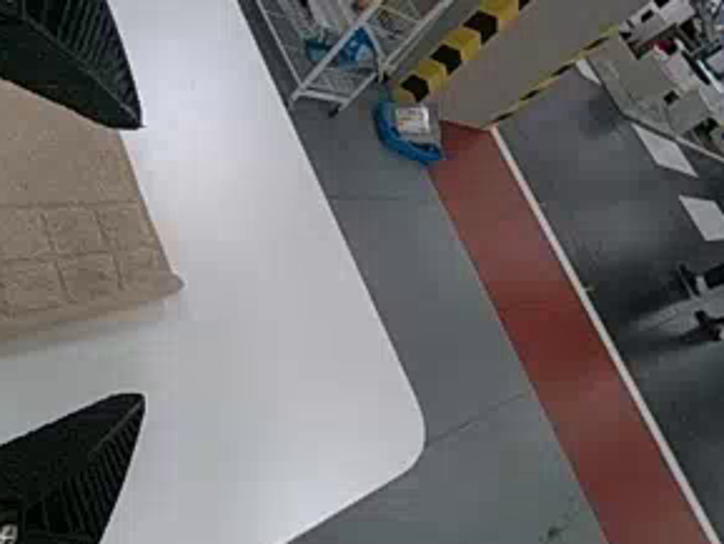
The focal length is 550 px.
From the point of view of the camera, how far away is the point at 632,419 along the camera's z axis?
2496 millimetres

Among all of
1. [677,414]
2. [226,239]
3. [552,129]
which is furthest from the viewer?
[552,129]

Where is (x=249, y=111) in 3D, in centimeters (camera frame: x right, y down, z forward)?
(-9.2, -13.1, 43.8)

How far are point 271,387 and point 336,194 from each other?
5.083 feet

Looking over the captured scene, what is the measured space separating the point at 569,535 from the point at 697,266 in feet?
12.492

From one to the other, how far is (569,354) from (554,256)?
0.605 m

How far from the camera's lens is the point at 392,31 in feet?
6.112

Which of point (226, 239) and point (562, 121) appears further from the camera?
point (562, 121)

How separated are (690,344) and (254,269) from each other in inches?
155.18

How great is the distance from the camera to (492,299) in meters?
2.194

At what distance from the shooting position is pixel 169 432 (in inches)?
10.97

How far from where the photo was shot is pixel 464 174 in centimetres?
257.9

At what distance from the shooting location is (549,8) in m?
2.229

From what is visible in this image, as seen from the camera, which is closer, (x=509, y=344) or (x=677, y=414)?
(x=509, y=344)

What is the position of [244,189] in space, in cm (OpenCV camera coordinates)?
(-8.6, -6.1, 39.5)

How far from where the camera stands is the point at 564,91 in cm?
471.4

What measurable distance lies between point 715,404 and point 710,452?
54.4 centimetres

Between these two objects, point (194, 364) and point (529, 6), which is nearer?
point (194, 364)

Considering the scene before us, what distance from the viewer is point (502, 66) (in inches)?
98.23

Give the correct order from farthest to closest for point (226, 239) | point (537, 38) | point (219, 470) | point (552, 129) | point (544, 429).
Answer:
point (552, 129)
point (537, 38)
point (544, 429)
point (226, 239)
point (219, 470)

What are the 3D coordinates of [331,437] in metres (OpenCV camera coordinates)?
(-0.019, 0.104, 0.344)

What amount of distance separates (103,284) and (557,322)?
7.954ft

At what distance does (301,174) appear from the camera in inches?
17.49
